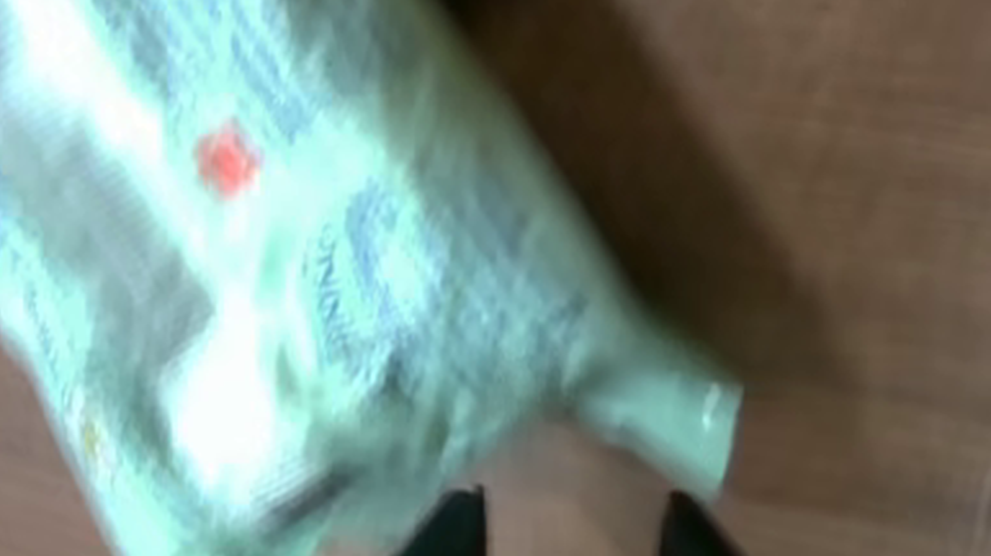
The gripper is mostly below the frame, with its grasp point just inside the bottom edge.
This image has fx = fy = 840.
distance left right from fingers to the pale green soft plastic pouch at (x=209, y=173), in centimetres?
3.0 centimetres to the left
